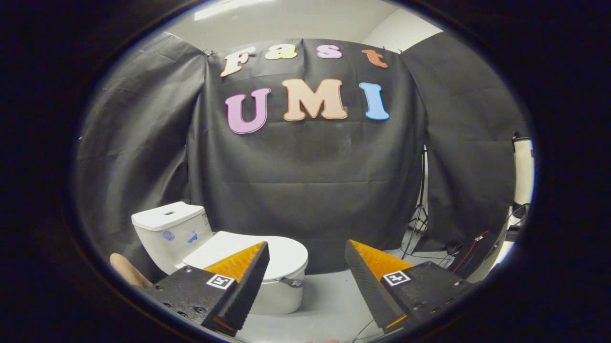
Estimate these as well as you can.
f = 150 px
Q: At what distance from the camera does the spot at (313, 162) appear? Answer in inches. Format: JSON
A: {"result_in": 27.9}
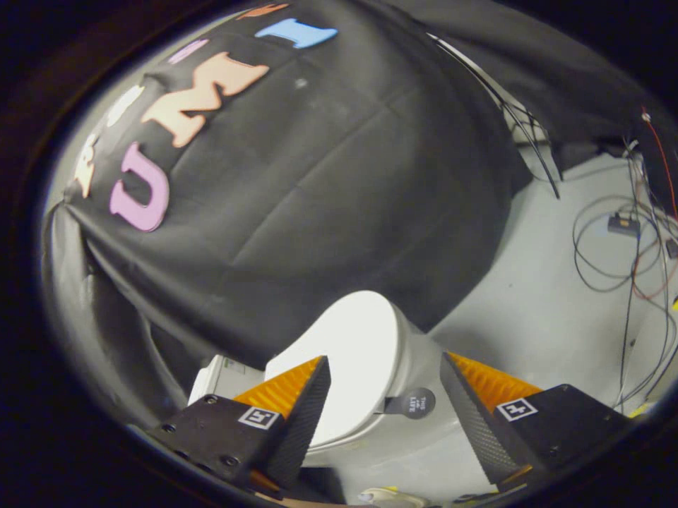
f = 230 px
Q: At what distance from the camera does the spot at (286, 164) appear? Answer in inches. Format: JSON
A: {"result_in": 17.4}
